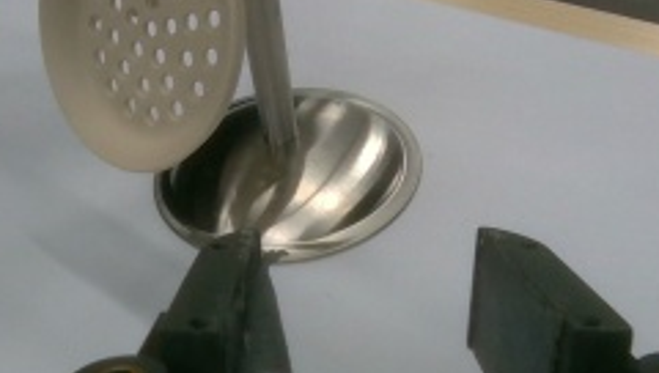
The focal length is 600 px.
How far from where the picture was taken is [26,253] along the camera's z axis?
29.9cm

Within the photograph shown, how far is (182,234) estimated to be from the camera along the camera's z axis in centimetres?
30.1

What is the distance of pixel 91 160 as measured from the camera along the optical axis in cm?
35.3

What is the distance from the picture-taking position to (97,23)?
0.25 metres

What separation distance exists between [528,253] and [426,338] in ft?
0.56

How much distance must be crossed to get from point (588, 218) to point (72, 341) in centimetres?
25.2

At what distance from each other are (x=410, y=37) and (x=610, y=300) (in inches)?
9.64

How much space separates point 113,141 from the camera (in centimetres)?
24.9

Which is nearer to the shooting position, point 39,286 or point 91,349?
point 91,349

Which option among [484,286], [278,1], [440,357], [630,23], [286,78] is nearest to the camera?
[484,286]

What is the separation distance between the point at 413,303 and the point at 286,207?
85 millimetres

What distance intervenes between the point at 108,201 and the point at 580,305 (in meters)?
0.29

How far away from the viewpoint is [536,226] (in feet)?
0.97

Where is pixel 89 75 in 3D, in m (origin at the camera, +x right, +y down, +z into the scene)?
(-0.102, -0.047, 0.255)

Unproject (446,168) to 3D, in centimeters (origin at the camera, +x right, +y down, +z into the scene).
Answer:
(6.4, -0.9, 33.2)

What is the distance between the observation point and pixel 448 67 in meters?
0.41

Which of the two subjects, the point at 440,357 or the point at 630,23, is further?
the point at 630,23

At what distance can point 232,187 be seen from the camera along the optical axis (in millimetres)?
320

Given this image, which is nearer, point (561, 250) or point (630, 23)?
point (561, 250)

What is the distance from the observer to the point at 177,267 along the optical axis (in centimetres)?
28.7

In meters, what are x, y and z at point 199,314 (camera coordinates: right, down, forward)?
(-0.017, 0.016, 0.075)

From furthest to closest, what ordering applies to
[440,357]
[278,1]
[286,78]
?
[286,78], [278,1], [440,357]

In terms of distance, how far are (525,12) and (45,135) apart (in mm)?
377
